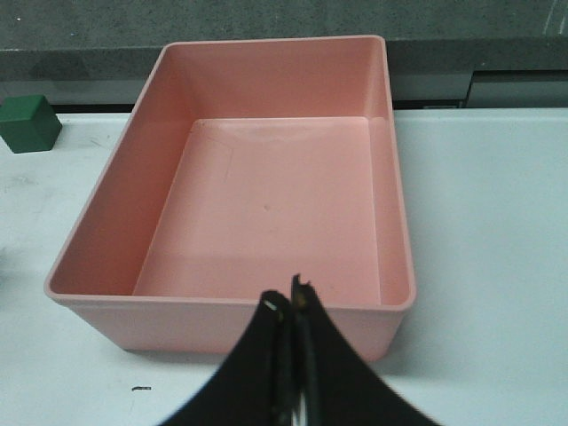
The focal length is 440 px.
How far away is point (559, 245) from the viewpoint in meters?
0.392

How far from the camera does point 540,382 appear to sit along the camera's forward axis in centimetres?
31.7

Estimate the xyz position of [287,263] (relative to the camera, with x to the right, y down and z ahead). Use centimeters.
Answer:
(0.6, 5.5, 39.9)

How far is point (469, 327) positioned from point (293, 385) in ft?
0.987

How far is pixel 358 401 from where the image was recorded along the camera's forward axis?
0.066 metres

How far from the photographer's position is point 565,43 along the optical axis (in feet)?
1.467

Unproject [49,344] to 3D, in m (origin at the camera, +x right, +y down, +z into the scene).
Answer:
(-0.195, 0.119, 0.371)

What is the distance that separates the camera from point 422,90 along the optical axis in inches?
20.81

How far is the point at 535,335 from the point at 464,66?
0.289m

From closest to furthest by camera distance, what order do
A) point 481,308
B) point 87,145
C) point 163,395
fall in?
point 163,395, point 481,308, point 87,145

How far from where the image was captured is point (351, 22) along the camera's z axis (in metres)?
0.501

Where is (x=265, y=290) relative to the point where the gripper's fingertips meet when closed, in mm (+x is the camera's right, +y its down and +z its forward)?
(-16, 45, 265)

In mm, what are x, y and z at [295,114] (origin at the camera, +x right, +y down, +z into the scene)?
(18, -108, 534)

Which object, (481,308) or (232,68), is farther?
(232,68)

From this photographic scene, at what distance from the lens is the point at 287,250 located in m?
0.408

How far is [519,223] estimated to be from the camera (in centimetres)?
41.1

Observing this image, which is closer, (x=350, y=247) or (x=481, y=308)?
(x=481, y=308)

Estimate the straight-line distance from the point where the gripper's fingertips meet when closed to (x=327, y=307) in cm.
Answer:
15.1

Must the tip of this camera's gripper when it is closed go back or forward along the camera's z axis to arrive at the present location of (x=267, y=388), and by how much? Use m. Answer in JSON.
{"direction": "back", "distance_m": 0.045}

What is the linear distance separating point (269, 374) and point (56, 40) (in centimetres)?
57.2

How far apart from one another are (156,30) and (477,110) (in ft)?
1.290

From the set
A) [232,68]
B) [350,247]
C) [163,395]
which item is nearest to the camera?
[163,395]

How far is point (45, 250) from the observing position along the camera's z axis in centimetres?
44.0

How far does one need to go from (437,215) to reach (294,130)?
19.5 cm

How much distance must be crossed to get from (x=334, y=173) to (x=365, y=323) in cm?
22.2

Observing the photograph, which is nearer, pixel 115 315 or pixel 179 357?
pixel 115 315

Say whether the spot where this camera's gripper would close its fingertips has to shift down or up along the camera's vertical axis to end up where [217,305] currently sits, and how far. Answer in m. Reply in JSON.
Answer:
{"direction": "down", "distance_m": 0.032}
